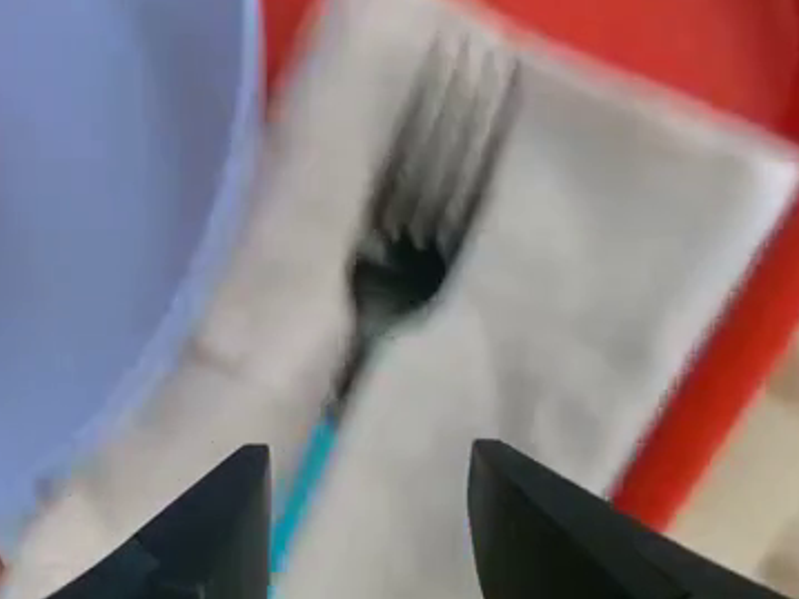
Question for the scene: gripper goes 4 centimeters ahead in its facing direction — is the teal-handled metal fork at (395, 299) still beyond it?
yes
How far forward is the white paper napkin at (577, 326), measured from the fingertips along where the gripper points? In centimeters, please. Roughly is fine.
It's 6 centimeters.
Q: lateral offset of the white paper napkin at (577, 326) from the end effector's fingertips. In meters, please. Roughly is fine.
That's 0.06 meters to the right.
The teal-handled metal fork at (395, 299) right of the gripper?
yes
